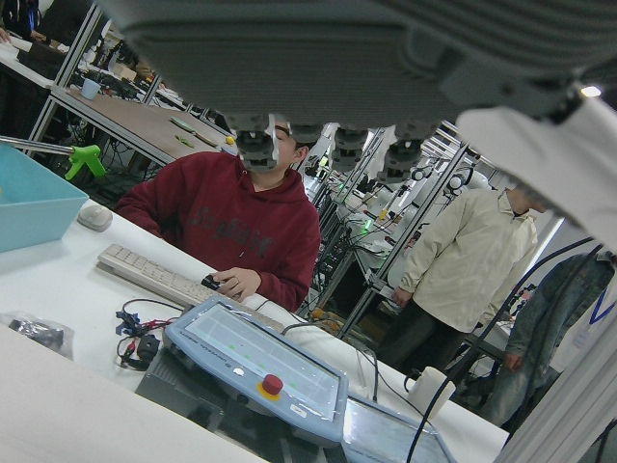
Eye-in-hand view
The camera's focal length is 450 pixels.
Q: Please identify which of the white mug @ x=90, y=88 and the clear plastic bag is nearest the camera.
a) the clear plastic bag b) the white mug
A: a
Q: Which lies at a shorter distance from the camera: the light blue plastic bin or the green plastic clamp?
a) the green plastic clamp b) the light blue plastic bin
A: b
